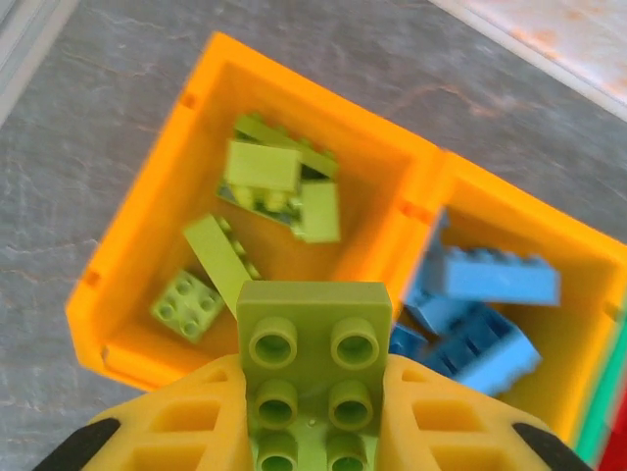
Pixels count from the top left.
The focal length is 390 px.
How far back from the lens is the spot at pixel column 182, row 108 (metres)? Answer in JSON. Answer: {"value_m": 0.171}
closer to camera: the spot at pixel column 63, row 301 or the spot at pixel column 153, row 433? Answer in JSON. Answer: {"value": "spot at pixel column 153, row 433"}
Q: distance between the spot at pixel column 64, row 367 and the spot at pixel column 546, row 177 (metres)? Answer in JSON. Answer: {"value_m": 0.349}
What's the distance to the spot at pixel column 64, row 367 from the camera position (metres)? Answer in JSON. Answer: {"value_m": 0.233}
